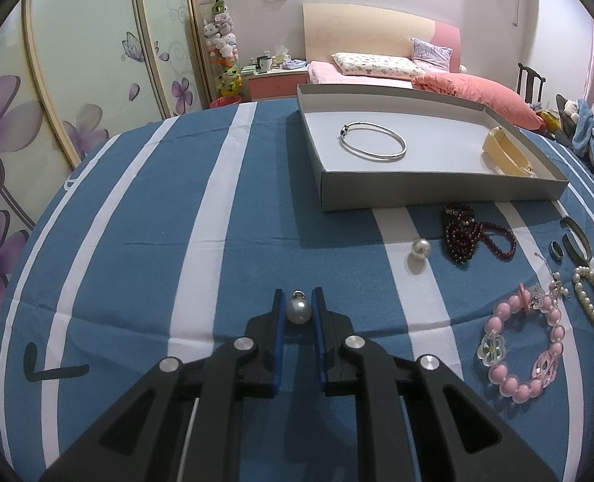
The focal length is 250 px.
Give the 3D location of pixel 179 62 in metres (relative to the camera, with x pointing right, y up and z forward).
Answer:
(-0.804, 1.211, 1.180)

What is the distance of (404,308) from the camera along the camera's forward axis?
0.12 m

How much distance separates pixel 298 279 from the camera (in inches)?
5.42

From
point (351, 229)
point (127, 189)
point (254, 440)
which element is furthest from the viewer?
point (127, 189)

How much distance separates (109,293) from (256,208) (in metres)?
0.13

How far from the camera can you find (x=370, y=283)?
0.13 meters

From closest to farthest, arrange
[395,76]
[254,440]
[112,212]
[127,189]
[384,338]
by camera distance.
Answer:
[254,440], [384,338], [112,212], [127,189], [395,76]

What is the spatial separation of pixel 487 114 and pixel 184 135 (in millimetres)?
469

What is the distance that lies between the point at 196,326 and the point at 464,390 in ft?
0.42

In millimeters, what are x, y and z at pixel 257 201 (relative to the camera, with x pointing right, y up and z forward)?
(-30, 30, 180)

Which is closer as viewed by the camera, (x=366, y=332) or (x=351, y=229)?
(x=366, y=332)

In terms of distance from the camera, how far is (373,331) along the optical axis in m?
0.12

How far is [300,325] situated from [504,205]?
0.21 meters

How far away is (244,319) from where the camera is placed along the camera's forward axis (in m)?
0.12

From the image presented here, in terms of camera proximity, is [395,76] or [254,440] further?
[395,76]

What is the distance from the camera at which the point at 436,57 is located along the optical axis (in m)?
1.37

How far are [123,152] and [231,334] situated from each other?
12.76 inches

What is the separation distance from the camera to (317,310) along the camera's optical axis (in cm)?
10.3

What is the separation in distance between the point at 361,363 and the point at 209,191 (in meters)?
0.18

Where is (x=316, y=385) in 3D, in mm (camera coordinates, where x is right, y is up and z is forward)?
(9, -68, 101)

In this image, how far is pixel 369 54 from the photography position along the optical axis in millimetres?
1461

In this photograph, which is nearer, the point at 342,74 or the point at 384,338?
the point at 384,338

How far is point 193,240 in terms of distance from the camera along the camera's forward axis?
0.16 metres
